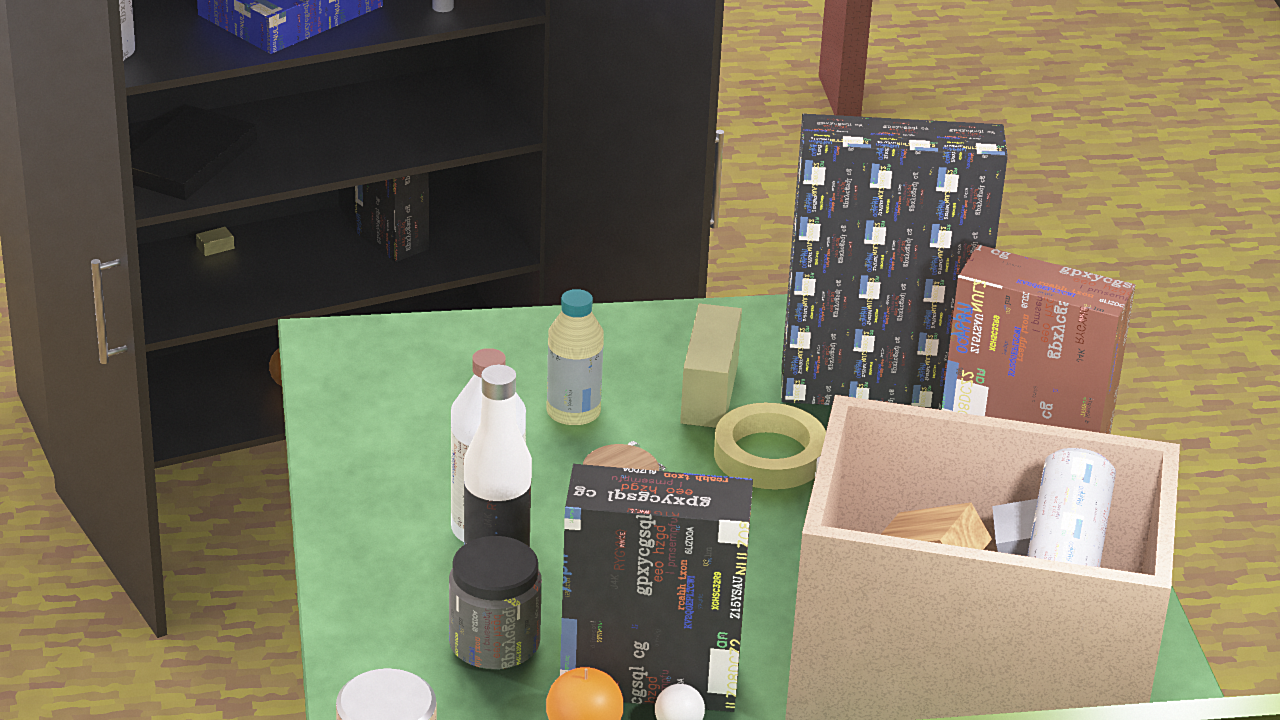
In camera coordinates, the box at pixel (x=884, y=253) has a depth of 2.71 meters.
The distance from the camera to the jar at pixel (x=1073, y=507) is 2.33 meters.
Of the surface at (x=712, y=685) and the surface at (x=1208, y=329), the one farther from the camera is the surface at (x=1208, y=329).
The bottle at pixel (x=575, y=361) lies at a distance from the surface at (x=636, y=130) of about 1.11 meters.
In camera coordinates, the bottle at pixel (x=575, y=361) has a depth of 2.73 meters.
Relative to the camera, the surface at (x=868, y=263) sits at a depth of 2.72 meters.
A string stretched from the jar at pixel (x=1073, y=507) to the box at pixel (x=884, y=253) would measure 0.46 meters.
